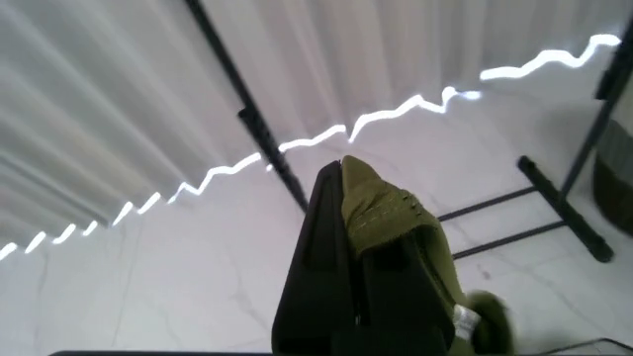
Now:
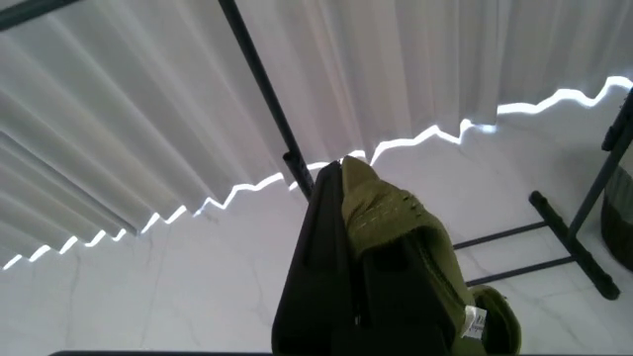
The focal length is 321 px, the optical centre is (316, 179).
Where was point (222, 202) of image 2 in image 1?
[197, 187]
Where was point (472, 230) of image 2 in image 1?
[459, 201]
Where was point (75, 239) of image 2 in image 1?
[43, 235]
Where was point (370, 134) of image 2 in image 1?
[349, 108]
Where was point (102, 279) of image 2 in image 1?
[72, 276]
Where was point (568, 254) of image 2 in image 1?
[559, 219]
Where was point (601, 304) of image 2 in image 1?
[595, 267]
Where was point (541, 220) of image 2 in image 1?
[530, 185]
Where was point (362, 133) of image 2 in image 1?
[341, 108]
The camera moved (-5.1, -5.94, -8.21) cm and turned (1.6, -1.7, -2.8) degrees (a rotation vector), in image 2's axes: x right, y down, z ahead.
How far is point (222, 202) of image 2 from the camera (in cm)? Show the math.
Match in image 1: (197, 187)
Lens distortion: small
Corrected for the turn = (197, 187) rotated by (-1.6, 1.7, 2.8) degrees = (207, 190)
Parallax in x = 207 - 222 = -15 px
Pixels from centre = 207 - 316 = -109 px
Depth = (focal length * move right - pixels from centre * move ahead) / parallax = (321 * (-5.1) - (-109) * (-8.21)) / (-15) = (-1637.1 - 894.89) / (-15) = -2531.99 / (-15) = 168.8 cm
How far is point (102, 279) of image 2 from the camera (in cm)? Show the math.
Match in image 1: (72, 276)
Lens distortion: small
Corrected for the turn = (72, 276) rotated by (-1.6, 1.7, 2.8) degrees = (80, 272)
Parallax in x = 80 - 102 = -22 px
Pixels from centre = 80 - 316 = -236 px
Depth = (focal length * move right - pixels from centre * move ahead) / parallax = (321 * (-5.1) - (-236) * (-8.21)) / (-22) = (-1637.1 - 1937.56) / (-22) = -3574.66 / (-22) = 162.5 cm
